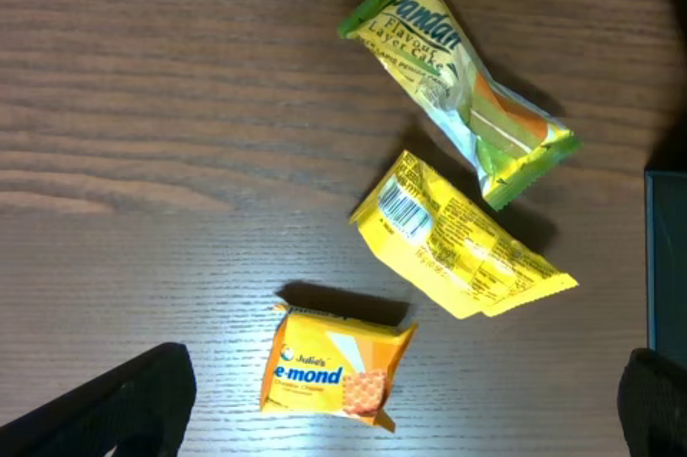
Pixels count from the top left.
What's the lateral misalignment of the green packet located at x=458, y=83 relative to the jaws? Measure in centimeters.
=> Best guess: 2.6 centimeters to the right.
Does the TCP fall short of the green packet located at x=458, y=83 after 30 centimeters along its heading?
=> No.
